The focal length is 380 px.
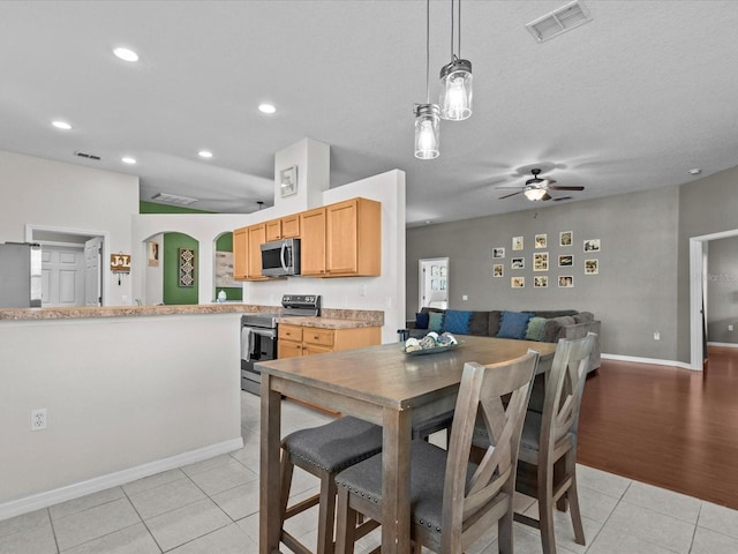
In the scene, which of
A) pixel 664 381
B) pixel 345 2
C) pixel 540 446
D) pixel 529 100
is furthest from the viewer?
pixel 664 381

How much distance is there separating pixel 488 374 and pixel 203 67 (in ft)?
10.4

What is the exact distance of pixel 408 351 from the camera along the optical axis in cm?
182

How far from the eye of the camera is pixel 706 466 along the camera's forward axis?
105 inches

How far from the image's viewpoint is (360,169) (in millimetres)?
5512

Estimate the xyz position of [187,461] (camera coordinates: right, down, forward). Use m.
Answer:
(-1.24, 1.26, 2.62)

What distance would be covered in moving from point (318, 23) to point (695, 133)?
4.19m

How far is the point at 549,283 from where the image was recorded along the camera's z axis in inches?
304

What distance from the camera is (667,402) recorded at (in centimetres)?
423

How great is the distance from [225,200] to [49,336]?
18.6 ft

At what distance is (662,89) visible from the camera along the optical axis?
3.25 meters

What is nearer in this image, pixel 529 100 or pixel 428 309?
pixel 529 100

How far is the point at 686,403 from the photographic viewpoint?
418cm

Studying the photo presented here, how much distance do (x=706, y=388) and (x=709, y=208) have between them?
8.67 feet

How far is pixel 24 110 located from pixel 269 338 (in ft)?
10.9

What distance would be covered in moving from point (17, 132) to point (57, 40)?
2363 millimetres

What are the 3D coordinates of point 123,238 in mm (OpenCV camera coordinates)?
(-3782, -596, 5926)

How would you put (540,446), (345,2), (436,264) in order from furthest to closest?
(436,264) → (345,2) → (540,446)

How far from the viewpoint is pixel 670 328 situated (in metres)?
6.31

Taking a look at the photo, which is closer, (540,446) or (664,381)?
(540,446)

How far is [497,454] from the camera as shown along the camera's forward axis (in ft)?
3.98

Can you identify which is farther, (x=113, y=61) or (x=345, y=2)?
(x=113, y=61)

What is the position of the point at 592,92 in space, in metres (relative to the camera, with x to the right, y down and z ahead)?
(1.94, -1.60, 3.33)
